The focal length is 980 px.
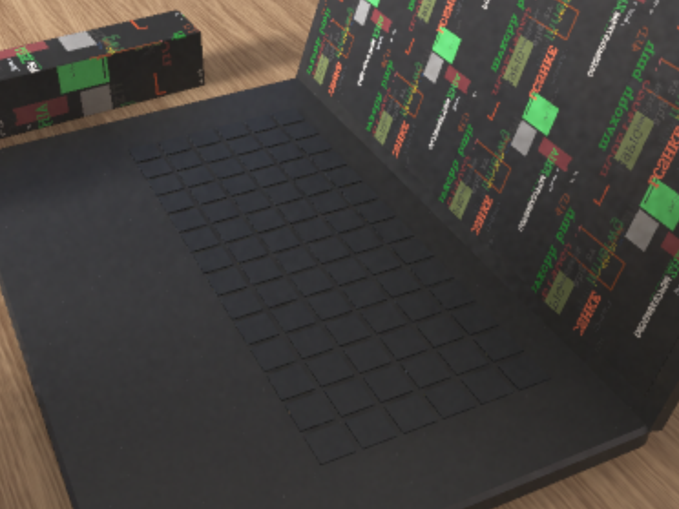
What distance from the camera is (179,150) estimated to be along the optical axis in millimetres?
581

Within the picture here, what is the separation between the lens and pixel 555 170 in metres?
0.46

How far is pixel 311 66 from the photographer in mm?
640

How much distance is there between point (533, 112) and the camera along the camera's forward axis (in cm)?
47.1

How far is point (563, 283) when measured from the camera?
18.04 inches

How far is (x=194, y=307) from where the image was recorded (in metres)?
0.47

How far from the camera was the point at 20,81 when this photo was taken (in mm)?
598

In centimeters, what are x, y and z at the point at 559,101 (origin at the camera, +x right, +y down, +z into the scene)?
(10.1, -7.1, 45.7)

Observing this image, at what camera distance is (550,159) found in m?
0.46

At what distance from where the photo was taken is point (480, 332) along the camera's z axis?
46.3cm

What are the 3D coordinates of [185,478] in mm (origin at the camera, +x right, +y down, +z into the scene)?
(-62, 89, 393)

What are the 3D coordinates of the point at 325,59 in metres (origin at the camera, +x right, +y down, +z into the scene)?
(-0.009, -0.126, 0.625)
